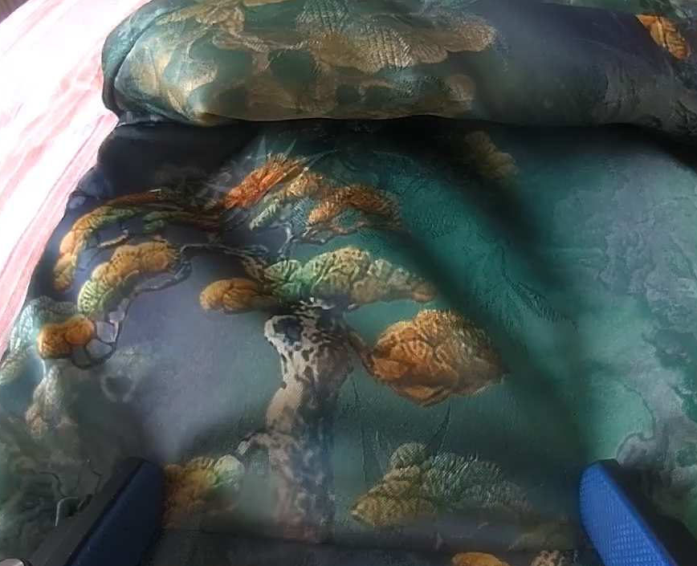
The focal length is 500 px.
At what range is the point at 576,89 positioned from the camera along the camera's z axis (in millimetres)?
120

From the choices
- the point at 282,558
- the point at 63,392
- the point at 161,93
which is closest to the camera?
the point at 282,558

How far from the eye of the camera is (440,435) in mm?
96

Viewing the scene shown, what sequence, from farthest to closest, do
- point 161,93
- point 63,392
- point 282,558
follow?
point 161,93
point 63,392
point 282,558

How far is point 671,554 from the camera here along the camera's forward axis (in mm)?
59

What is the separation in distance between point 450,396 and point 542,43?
9.7 cm

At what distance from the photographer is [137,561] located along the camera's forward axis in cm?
8.1

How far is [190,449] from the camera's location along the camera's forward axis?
0.328ft

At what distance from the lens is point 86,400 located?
110mm

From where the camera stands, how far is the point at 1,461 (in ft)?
0.321

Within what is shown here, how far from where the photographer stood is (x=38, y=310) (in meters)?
0.128

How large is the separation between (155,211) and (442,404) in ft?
0.353

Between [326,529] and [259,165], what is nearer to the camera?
[326,529]

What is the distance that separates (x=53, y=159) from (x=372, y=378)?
234mm

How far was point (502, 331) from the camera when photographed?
0.112m

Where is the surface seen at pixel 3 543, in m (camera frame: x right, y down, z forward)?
(-0.084, 0.060, 0.086)

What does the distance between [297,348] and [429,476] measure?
1.59 inches

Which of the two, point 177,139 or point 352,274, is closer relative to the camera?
point 352,274

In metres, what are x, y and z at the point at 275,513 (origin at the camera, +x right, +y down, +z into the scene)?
(-0.015, 0.045, 0.090)

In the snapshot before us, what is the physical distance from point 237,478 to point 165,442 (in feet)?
0.066

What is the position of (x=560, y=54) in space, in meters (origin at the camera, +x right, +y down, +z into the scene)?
(0.057, -0.064, 0.117)

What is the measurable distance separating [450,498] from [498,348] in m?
0.037

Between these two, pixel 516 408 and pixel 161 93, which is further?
pixel 161 93
